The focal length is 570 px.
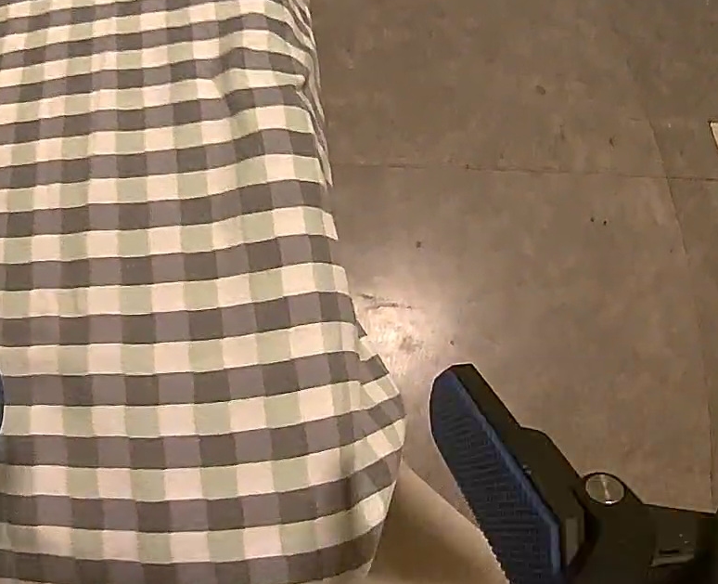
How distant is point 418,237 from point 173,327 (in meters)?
0.615

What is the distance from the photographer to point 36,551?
13.7 cm

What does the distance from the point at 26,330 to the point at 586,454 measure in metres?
0.720

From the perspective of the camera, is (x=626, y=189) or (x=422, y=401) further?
(x=626, y=189)

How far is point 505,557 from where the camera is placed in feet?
0.285

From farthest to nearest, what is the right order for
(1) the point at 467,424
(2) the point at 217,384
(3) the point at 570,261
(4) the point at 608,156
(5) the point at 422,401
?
(4) the point at 608,156, (3) the point at 570,261, (5) the point at 422,401, (2) the point at 217,384, (1) the point at 467,424

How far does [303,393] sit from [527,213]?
2.283 ft

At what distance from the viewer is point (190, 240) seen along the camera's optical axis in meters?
0.172

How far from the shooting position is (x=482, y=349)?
2.387ft

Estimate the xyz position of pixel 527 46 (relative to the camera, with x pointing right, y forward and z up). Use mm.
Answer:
(309, 894, 400)

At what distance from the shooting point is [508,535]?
0.087 m

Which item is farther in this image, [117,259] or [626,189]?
[626,189]

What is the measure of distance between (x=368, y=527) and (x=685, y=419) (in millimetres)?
774

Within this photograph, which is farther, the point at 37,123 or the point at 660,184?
the point at 660,184

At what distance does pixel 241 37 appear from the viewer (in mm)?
195

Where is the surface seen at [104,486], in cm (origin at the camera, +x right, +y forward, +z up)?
(-6.9, 14.7, -5.9)

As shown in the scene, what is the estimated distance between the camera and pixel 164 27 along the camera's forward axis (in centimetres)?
19.5

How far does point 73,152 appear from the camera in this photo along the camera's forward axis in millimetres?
174

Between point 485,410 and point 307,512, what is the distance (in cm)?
7.6

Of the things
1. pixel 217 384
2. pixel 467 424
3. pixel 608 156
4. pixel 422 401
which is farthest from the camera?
pixel 608 156

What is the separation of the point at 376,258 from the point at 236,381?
58.7 cm

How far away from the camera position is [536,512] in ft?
0.260

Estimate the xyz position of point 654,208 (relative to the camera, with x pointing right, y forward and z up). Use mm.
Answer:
(487, 835, 112)
